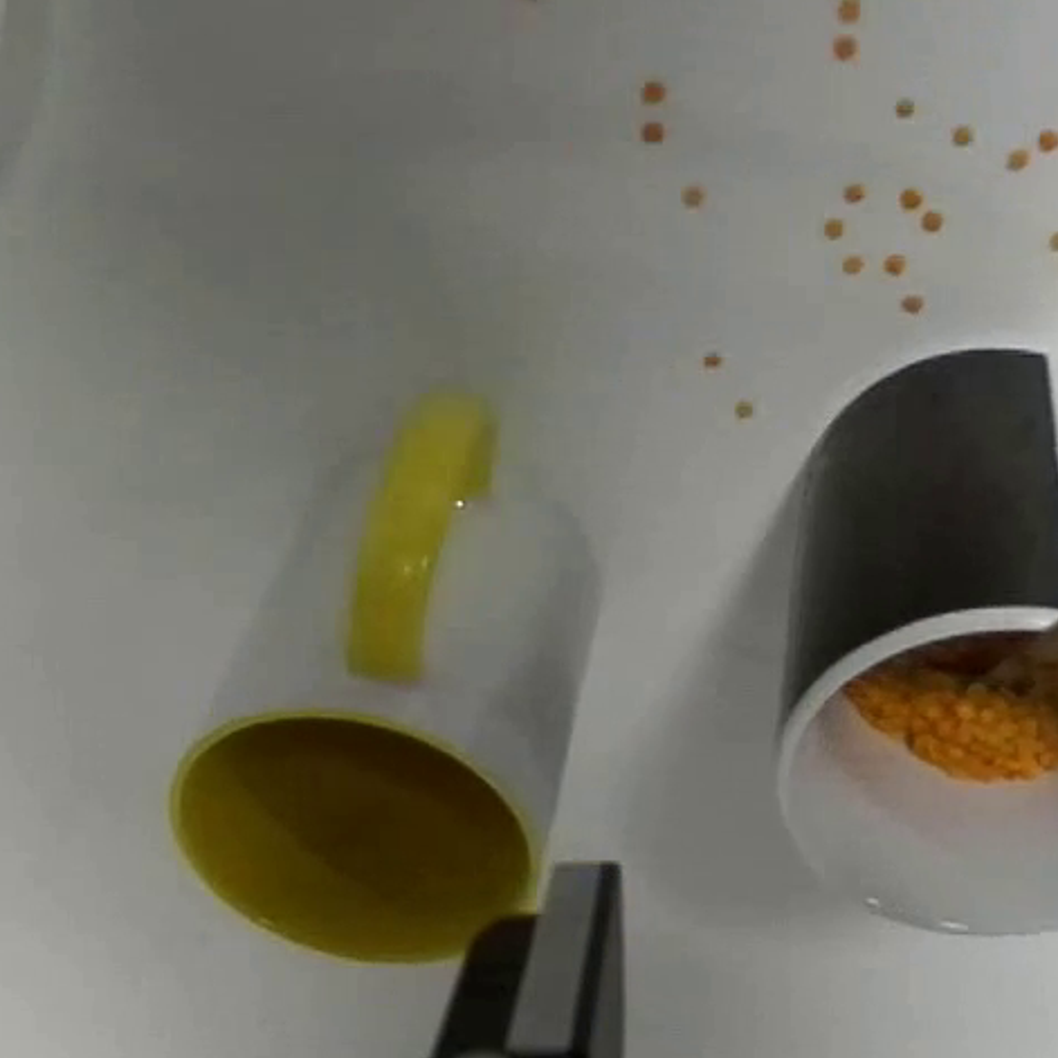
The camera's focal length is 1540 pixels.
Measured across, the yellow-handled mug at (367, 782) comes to 7.2 cm.
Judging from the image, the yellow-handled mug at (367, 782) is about 11.9 cm long.
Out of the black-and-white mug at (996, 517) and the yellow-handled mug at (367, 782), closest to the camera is the black-and-white mug.
